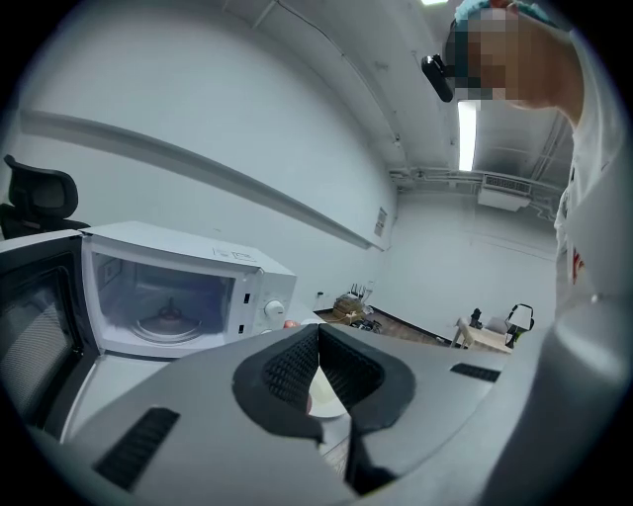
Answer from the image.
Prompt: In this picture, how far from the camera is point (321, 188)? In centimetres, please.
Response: approximately 160.4 cm

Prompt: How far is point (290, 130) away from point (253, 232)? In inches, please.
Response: approximately 41.4 in

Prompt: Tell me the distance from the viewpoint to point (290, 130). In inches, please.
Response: approximately 46.5 in

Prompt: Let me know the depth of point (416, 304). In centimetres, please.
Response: approximately 270.3 cm

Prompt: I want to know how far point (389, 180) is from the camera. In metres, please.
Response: approximately 2.766 m

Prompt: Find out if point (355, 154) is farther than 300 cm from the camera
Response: no

